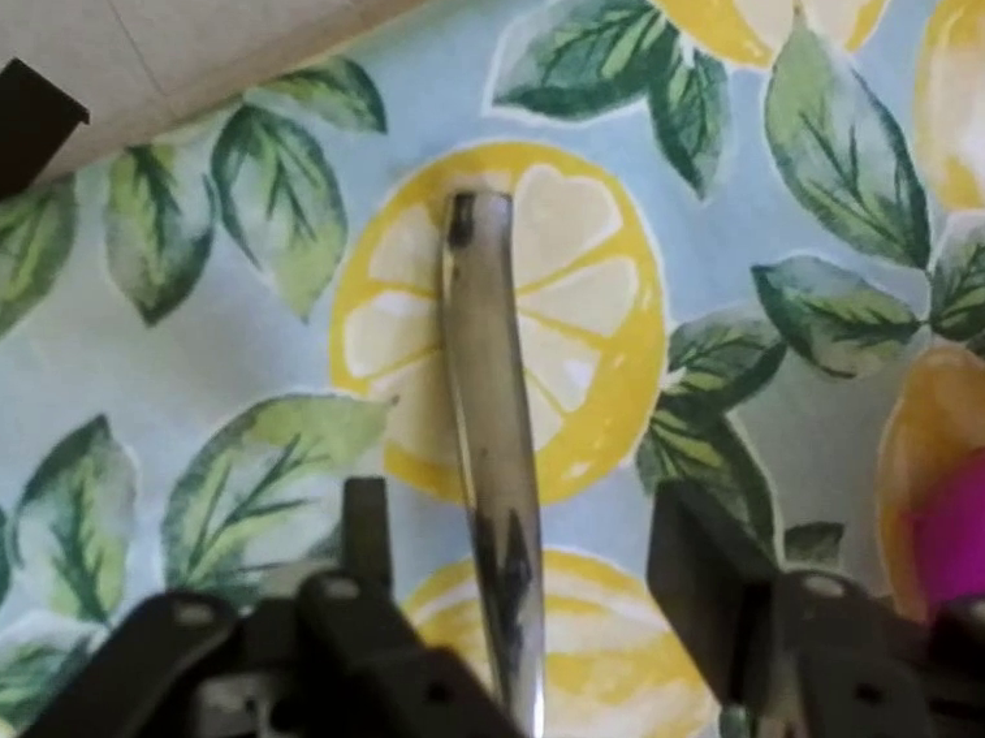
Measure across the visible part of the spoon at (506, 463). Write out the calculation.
Real size ≈ 1.5 cm
Edge pixels: (461, 468), (535, 461)
Apparent size = sqrt((535 - 461)^2 + (468 - 461)^2) = 74 px
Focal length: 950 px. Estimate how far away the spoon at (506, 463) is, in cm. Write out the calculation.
Distance = focal length * real size / apparent size = 950 * 1.5 / 74 = 19.3 cm
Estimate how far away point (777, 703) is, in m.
0.113
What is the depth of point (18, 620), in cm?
17.2
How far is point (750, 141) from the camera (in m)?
0.216
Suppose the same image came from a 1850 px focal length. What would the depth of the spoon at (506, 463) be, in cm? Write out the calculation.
Distance = focal length * real size / apparent size = 1850 * 1.5 / 74 = 37.5 cm
